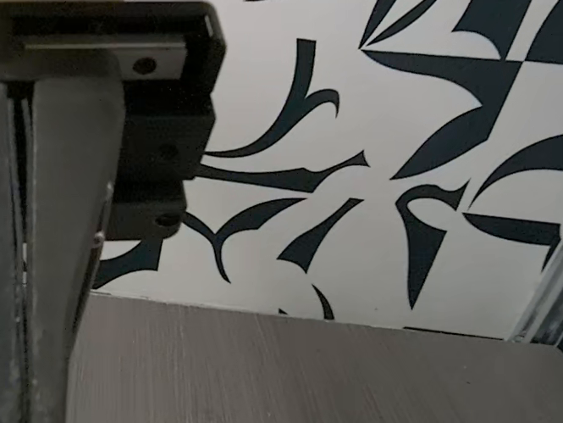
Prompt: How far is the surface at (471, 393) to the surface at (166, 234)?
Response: Approx. 60.7 centimetres

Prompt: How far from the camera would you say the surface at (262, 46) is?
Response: Approx. 64.2 centimetres

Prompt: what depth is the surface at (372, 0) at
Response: Approx. 64.8 centimetres

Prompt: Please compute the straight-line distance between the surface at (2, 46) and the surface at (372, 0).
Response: Approx. 57.4 centimetres

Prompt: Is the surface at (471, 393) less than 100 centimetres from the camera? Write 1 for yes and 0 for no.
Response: 1

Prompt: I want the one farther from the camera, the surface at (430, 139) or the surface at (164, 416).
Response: The surface at (430, 139)

